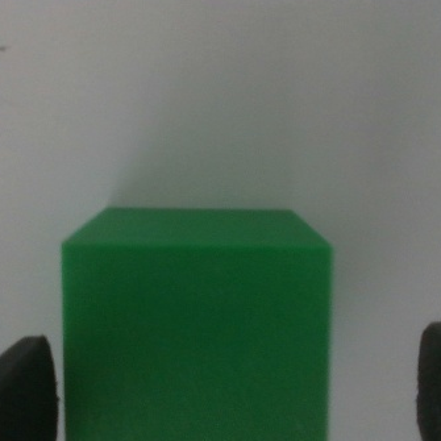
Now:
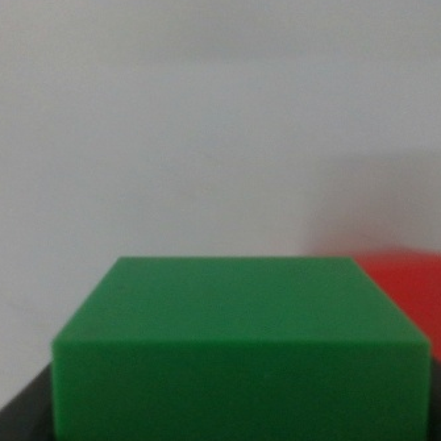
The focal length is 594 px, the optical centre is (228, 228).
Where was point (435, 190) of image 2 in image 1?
out of view
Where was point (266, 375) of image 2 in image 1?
moved
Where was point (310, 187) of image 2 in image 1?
out of view
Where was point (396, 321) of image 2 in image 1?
on the gripper
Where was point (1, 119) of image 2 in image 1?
out of view
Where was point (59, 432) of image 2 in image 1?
on the gripper
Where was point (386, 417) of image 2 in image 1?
on the gripper
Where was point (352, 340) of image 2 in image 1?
on the gripper
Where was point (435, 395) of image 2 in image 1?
on the gripper
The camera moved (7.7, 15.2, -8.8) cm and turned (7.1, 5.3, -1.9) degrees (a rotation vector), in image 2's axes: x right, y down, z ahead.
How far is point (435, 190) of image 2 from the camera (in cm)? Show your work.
Same point in image 1: out of view, so can't triangulate
Estimated depth ≈ 27.4 cm
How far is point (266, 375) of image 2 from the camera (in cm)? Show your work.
Same point in image 1: it moved, so can't triangulate
Estimated depth ≈ 8.8 cm
